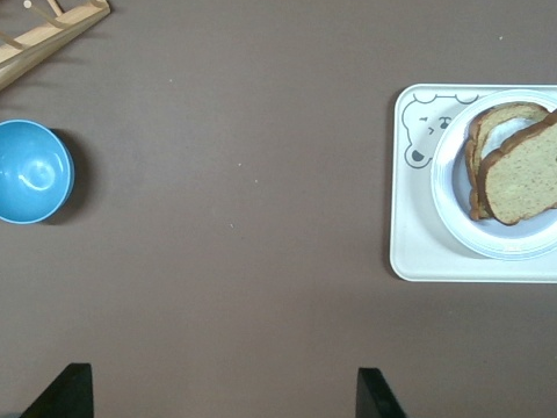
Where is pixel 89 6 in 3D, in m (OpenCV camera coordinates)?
(-0.257, -0.276, 0.604)

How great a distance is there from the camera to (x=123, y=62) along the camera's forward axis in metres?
0.621

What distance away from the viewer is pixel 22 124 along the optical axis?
1.907 ft

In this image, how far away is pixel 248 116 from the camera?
62.5 cm

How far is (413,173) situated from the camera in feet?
2.066

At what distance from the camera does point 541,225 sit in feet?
2.085

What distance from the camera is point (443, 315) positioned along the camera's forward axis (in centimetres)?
64.1

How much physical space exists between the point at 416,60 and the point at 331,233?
0.859 ft

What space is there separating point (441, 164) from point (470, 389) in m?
0.324

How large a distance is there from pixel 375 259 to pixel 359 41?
300 millimetres

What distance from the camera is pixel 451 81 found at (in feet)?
2.060

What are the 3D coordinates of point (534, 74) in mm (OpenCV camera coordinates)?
(345, -181, 629)

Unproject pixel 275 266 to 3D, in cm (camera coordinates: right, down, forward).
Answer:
(-0.5, 8.1, 63.5)

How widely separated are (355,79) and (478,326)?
0.386 metres

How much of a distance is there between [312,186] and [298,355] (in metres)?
0.243

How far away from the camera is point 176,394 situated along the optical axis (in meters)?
0.641

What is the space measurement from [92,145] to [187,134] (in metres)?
0.137

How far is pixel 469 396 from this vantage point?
2.118ft

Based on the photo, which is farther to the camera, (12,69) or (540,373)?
(540,373)
